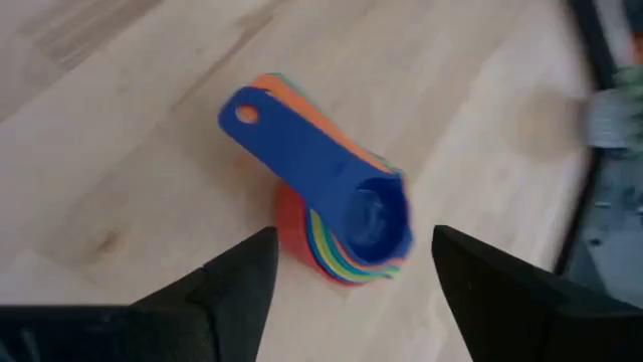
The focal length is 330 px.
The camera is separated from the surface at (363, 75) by 272 mm.
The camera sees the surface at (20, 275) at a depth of 157 mm.
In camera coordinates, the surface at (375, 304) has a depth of 276 mm.
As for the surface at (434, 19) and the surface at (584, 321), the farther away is the surface at (434, 19).
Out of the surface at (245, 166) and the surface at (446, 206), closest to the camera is the surface at (245, 166).
